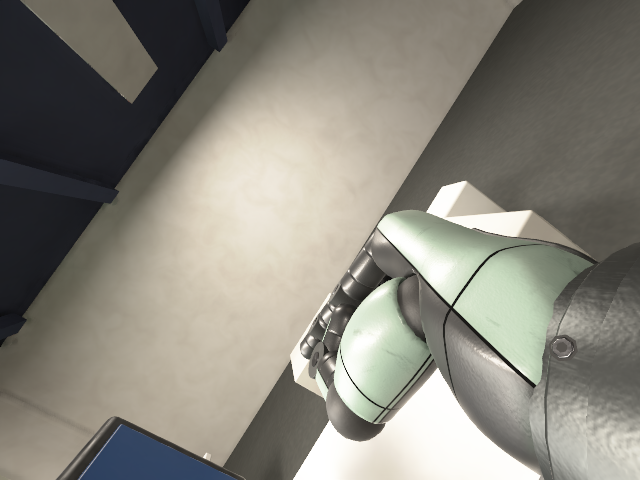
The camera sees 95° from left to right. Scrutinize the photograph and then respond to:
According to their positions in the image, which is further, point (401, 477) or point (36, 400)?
point (36, 400)

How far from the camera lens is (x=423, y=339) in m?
0.084

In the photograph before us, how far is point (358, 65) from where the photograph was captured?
4.255 m

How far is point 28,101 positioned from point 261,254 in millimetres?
2642

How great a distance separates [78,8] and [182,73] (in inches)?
69.99

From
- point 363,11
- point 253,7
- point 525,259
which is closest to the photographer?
point 525,259

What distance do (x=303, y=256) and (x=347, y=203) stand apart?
3.287 ft

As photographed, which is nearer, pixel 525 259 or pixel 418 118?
pixel 525 259

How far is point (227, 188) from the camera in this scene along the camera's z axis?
3984mm

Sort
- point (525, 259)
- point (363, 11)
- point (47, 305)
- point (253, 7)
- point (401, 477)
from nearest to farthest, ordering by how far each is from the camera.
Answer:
point (525, 259)
point (401, 477)
point (47, 305)
point (253, 7)
point (363, 11)

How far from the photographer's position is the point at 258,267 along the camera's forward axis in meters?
4.081

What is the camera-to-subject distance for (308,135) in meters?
4.155

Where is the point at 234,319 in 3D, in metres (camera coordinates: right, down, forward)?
(-1.179, 1.096, 4.042)

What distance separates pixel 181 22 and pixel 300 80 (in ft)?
5.213

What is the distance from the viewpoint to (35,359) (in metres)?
3.640

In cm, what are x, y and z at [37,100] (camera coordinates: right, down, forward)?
(-207.4, -102.4, 215.3)

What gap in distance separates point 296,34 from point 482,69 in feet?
8.911

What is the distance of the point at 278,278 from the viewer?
4133 mm

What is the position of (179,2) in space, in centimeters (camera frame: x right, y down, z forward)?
(-135.9, -229.6, 283.5)

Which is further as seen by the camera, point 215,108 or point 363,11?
point 363,11

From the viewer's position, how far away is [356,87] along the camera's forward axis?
13.971ft

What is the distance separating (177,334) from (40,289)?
1.698m

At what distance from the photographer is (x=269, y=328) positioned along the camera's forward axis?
4.128 meters
